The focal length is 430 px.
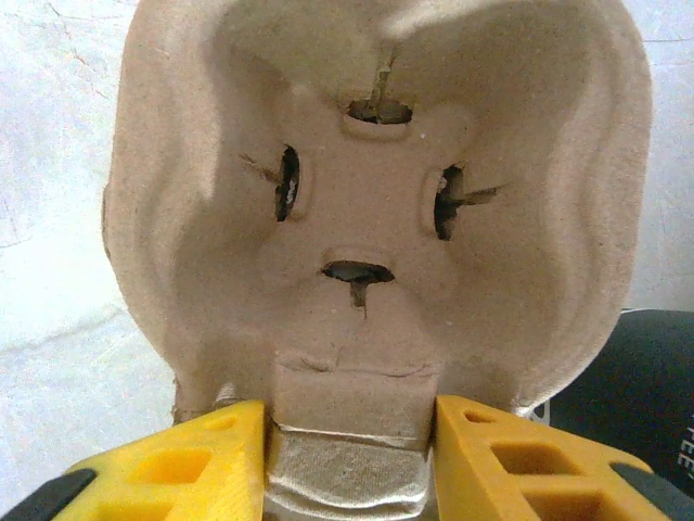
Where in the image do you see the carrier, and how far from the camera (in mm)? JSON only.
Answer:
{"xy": [369, 195], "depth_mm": 126}

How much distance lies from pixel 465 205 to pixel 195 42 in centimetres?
7.7

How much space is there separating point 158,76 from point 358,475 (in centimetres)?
8.9

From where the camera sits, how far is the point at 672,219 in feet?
0.590

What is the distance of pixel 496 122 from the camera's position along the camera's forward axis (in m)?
0.110

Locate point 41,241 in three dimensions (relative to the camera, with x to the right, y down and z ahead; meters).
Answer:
(-0.113, -0.008, 0.159)

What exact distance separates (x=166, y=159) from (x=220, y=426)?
0.174 feet

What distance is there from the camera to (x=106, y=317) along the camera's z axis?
0.532 feet

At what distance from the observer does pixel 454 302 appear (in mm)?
112

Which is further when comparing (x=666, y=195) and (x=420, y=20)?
(x=666, y=195)

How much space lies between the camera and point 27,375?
0.160 meters

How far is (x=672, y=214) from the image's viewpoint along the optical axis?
0.180 metres

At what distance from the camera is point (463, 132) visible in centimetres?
12.1

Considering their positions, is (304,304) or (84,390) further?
(84,390)

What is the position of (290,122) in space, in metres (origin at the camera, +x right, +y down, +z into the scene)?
(-0.014, -0.039, 0.119)

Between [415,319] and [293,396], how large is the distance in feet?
0.117

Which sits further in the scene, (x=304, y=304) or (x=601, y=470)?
(x=304, y=304)

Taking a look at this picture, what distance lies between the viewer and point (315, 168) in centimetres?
12.4
